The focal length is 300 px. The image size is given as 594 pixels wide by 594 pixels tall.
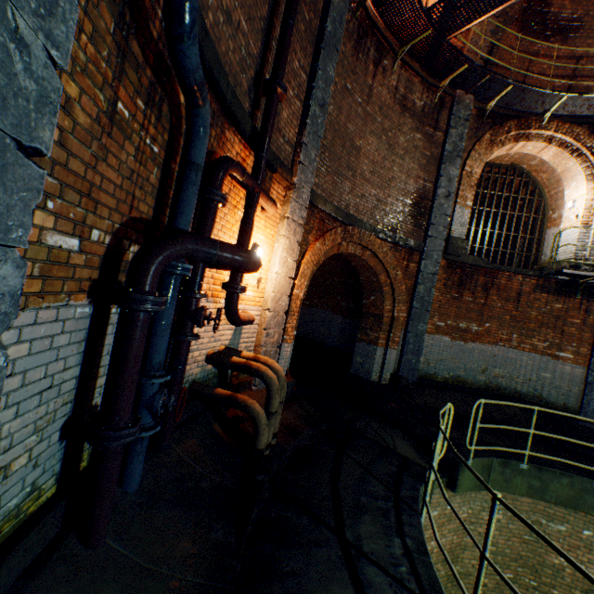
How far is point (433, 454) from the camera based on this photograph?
389 centimetres

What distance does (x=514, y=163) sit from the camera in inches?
480

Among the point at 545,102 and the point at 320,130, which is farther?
the point at 545,102

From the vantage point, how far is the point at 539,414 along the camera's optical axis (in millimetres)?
9125

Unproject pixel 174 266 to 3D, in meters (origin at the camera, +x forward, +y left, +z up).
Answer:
(2.71, 1.12, 0.27)

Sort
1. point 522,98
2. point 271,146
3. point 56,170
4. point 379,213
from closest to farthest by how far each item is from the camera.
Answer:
point 56,170 → point 271,146 → point 379,213 → point 522,98

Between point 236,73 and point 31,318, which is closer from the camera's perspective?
point 31,318

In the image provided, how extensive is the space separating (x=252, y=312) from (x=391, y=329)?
517 cm

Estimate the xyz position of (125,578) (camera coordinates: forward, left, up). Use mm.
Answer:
(2188, 1261, -2075)

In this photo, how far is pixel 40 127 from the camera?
1200mm

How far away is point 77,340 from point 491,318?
11.0m

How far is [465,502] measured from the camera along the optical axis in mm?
6520

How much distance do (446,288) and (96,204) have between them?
32.7 feet

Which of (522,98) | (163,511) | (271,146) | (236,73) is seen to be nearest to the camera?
(163,511)

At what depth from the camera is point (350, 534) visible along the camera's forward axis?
11.0ft

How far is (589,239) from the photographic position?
30.1ft

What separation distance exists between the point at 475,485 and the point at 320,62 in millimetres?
9180

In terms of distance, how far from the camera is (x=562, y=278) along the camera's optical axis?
9273 mm

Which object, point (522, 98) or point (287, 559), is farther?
point (522, 98)

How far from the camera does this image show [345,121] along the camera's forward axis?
24.3 feet

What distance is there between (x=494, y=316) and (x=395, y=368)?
12.1ft

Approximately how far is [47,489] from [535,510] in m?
9.12

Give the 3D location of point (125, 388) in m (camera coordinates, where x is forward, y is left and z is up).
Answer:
(2.21, 1.27, -0.68)
